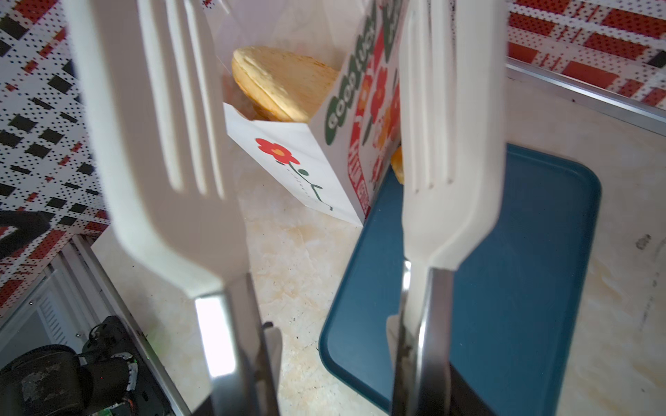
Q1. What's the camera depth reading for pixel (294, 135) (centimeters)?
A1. 14.9

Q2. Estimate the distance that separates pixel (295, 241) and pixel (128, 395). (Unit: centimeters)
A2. 33.4

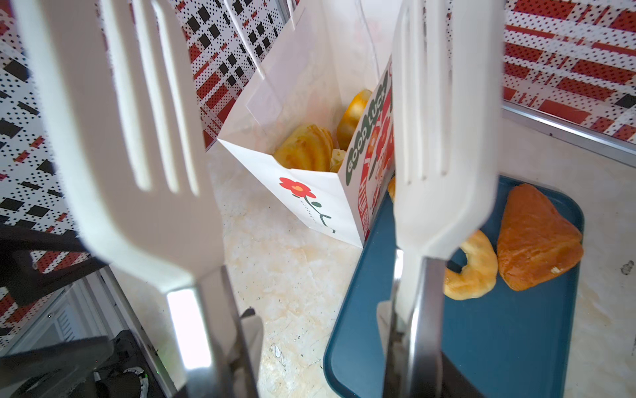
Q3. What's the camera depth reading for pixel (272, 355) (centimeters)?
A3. 35.9

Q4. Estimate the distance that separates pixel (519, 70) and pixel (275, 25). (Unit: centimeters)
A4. 57.6

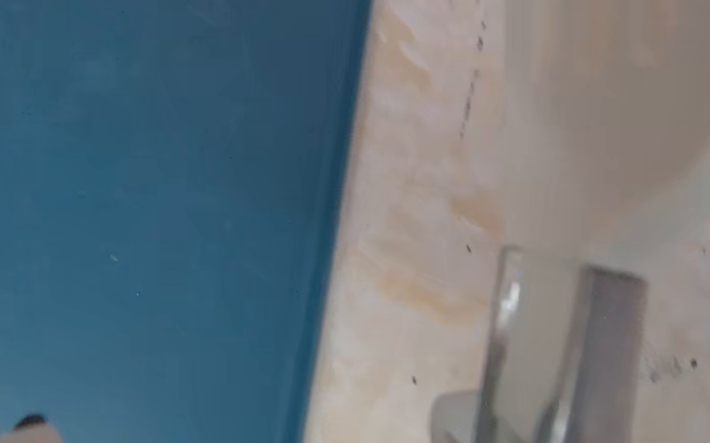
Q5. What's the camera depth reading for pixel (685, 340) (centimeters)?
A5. 37.6

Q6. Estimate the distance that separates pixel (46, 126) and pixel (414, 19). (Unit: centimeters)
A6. 21.0

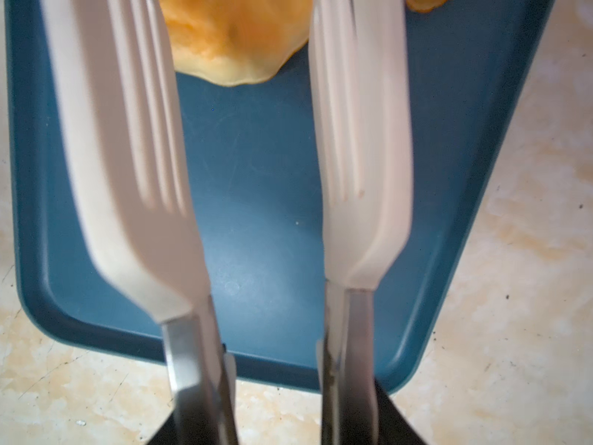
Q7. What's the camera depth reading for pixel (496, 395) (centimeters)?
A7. 20.4

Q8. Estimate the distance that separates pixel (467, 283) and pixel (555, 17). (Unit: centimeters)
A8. 15.1

